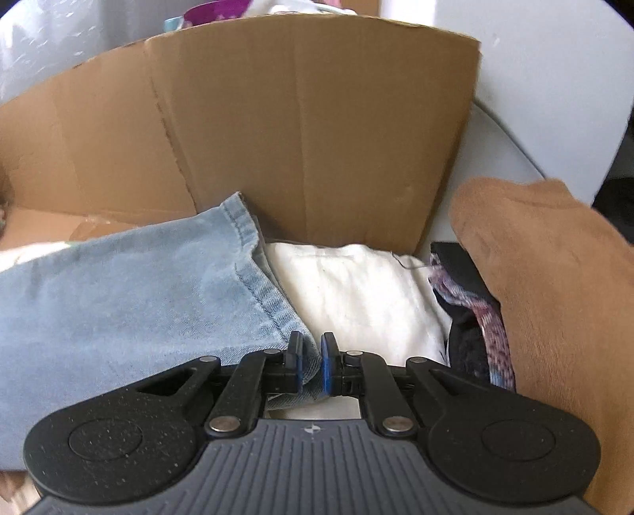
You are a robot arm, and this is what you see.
| the spot at (411, 225) observed depth | 24.0 centimeters |
| shallower of the spot at (284, 205) and the spot at (188, 32) | the spot at (188, 32) |
| the spot at (284, 205) → the spot at (188, 32) length | 16.2 centimeters |
| the spot at (485, 142) depth from viewpoint | 19.3 centimeters |
| estimated 3D distance, the spot at (411, 225) to the spot at (485, 142) | 9.6 centimeters |
| the spot at (453, 172) distance to camera | 21.4 centimeters |
| depth at the spot at (191, 148) | 21.7 centimeters |
